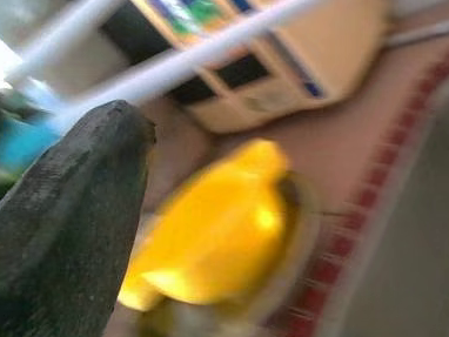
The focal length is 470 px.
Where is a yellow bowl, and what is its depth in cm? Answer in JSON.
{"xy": [216, 237], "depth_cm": 28.7}
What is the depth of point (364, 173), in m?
0.336
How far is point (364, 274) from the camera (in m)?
0.300
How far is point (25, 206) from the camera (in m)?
0.064
